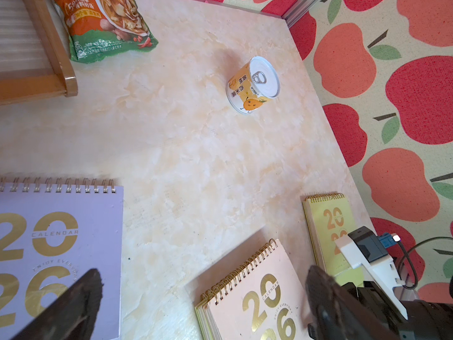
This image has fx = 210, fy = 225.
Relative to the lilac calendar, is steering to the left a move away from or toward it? Toward.
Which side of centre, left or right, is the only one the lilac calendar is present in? Left.
